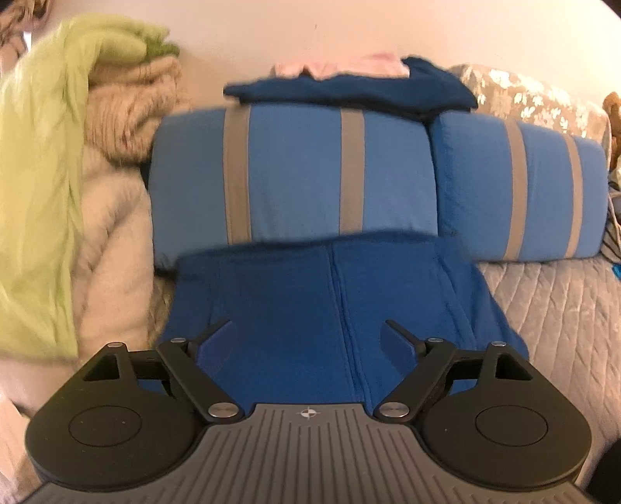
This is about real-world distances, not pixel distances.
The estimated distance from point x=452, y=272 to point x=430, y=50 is 65.8 cm.
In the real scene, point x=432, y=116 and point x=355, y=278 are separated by 36.4 cm, point to point.
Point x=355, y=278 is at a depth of 42.8 cm.
